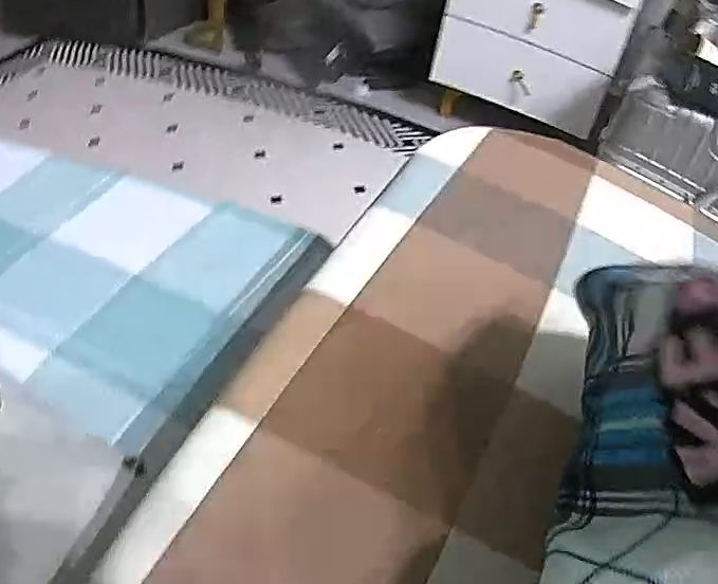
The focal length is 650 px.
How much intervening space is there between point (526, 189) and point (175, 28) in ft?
4.787

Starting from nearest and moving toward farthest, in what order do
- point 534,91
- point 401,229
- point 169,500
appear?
point 169,500 < point 401,229 < point 534,91

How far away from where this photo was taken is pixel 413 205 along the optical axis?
0.254 meters

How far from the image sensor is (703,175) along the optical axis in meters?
0.836

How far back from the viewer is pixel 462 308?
0.216 m

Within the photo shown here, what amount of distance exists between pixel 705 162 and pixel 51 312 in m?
0.861

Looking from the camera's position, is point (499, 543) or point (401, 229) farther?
point (401, 229)

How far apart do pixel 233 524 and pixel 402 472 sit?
46 millimetres

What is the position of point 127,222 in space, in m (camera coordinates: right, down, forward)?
(-0.122, -0.041, 0.335)

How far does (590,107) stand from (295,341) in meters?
1.057

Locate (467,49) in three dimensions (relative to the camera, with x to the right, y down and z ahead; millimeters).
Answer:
(201, -459, 1143)

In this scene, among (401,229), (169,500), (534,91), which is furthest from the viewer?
(534,91)

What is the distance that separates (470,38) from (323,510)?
3.711ft

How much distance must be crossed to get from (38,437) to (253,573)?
0.328 feet

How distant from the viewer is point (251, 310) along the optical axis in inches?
11.67

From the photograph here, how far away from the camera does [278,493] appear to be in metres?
0.153

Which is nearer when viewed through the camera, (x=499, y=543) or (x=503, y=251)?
(x=499, y=543)

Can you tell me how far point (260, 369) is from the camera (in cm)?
18.1

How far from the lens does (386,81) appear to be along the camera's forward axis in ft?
4.305

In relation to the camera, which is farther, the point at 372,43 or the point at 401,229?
the point at 372,43

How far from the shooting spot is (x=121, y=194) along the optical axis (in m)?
0.355

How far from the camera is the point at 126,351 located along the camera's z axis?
0.866 feet

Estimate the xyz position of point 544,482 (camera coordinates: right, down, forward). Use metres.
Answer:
(0.052, 0.051, 0.171)
